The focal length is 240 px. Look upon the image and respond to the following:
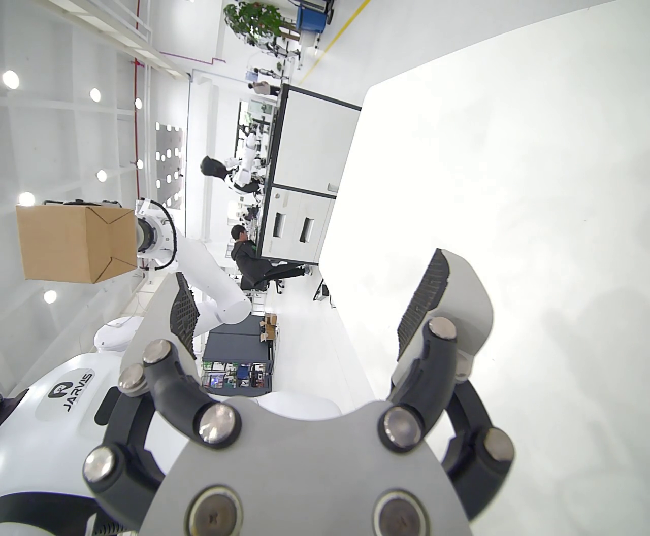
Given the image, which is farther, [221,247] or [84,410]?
[221,247]

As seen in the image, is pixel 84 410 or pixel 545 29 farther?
pixel 84 410

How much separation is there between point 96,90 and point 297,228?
253.85 inches

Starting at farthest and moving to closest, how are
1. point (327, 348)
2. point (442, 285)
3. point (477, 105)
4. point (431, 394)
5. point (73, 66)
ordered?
1. point (73, 66)
2. point (327, 348)
3. point (477, 105)
4. point (442, 285)
5. point (431, 394)

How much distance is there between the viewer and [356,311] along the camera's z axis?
57.6 cm

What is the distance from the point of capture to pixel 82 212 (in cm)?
22.9

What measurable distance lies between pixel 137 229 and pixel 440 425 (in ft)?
1.756

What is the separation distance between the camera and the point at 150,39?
5.517m

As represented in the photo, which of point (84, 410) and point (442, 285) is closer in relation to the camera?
point (442, 285)

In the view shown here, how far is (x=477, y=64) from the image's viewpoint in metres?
0.318

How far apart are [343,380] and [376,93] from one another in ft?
6.888

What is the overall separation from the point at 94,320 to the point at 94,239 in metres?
7.250

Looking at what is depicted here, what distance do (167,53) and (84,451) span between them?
8.487 m

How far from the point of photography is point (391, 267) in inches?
18.43

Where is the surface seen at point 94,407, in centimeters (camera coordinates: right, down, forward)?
(-35.0, 24.1, 35.2)

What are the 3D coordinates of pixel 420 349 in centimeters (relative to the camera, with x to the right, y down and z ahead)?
(3.1, 2.8, 7.0)

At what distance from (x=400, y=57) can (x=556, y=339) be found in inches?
89.45

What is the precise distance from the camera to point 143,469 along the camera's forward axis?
0.058 m

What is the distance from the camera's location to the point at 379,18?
2252 mm

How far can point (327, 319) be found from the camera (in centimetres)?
259.3

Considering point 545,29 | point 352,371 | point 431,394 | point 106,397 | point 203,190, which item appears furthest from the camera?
point 203,190

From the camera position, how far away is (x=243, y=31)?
422.4cm

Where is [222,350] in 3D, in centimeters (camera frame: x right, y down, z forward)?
(-170.7, 170.2, 431.8)
